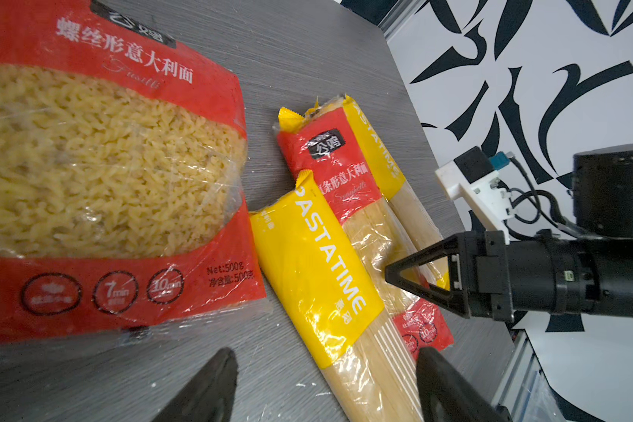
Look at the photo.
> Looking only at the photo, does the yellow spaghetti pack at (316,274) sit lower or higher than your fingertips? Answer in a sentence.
The yellow spaghetti pack at (316,274) is higher in the photo.
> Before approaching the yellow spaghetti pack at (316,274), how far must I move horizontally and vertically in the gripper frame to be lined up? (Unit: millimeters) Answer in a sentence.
To center the yellow spaghetti pack at (316,274) on the tool axis, the gripper moves 5 millimeters to the left and 58 millimeters down.
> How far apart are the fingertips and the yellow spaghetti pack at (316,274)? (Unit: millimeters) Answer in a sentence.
The yellow spaghetti pack at (316,274) lies roughly 136 millimeters from the fingertips.
